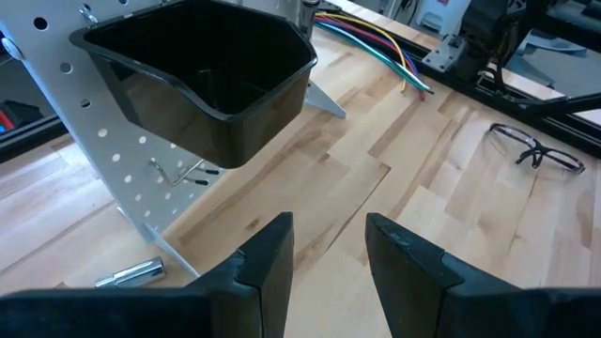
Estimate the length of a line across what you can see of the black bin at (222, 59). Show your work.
True size ≈ 12.3 cm
Opposite edges: (107, 21), (296, 114)
Apparent size = √((296 - 107)² + (114 - 21)²) = 211 px
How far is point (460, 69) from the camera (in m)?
0.569
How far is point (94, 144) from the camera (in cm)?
21.2
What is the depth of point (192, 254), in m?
0.317
